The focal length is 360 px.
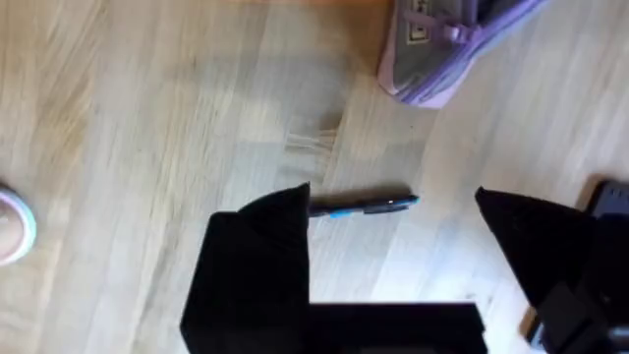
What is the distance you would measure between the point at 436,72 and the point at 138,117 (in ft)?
0.891

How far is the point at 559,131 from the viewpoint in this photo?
37.5 cm

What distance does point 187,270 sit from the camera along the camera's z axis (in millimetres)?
374

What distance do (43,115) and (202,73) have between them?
15.4cm

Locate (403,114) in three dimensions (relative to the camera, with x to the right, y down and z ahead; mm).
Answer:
(92, -66, 359)

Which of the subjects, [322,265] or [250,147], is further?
[322,265]

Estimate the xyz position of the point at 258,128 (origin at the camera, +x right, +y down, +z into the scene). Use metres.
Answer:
(-0.052, -0.051, 0.350)

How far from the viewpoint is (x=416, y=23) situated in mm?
292

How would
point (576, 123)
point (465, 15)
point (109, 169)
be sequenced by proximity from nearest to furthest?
point (465, 15), point (109, 169), point (576, 123)

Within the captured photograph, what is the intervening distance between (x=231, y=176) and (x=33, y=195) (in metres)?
0.191

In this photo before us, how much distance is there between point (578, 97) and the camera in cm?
36.8

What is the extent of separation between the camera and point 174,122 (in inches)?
13.54

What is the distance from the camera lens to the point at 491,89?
0.360m

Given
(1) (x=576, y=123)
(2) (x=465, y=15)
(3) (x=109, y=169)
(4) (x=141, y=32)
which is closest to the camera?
(2) (x=465, y=15)

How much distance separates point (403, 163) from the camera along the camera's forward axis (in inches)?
14.52

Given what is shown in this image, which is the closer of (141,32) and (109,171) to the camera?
(141,32)

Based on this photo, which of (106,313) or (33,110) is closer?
(33,110)

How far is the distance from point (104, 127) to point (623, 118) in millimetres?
526

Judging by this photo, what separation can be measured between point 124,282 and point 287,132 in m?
0.230

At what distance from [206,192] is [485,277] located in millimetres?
319

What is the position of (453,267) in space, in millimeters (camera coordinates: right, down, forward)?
(158, 97, 398)

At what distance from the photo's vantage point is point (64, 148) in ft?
1.120

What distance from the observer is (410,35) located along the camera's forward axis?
0.298 metres
